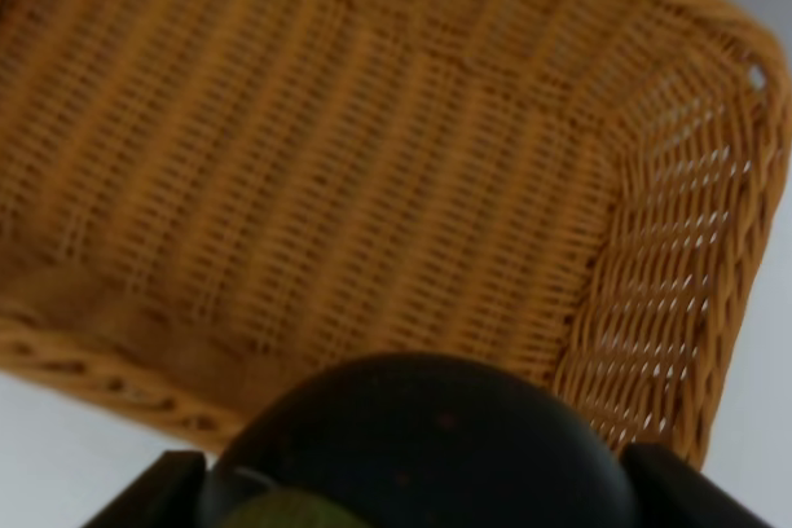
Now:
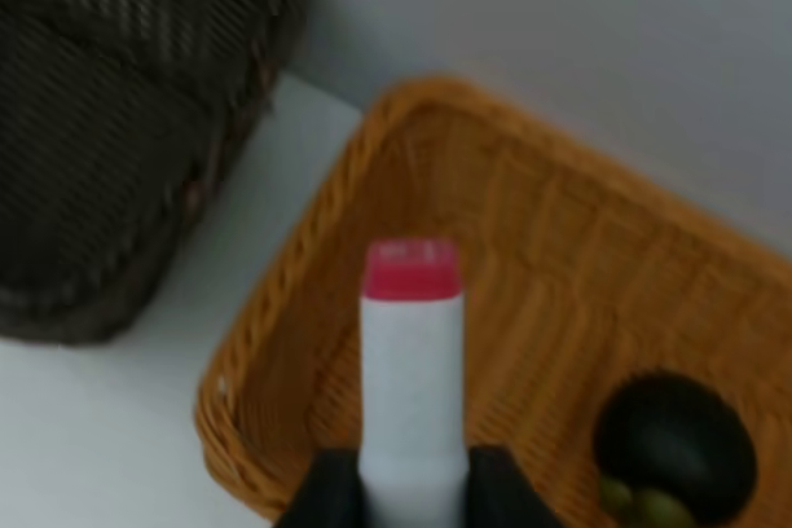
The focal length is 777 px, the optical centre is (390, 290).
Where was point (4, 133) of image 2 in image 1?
out of view
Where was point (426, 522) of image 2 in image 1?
out of view
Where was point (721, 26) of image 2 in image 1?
out of view
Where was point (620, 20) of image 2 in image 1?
out of view
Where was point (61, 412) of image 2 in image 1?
out of view
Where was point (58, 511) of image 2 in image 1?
out of view
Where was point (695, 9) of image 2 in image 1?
out of view
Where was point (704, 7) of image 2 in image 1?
out of view
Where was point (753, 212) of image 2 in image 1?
out of view
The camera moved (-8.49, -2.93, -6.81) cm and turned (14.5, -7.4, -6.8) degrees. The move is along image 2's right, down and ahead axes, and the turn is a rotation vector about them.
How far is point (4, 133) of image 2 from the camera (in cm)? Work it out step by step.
Same point in image 1: out of view, so can't triangulate
Estimated depth: about 38.3 cm
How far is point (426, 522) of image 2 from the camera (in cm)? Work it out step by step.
Same point in image 1: out of view, so can't triangulate
Estimated depth: about 10.4 cm
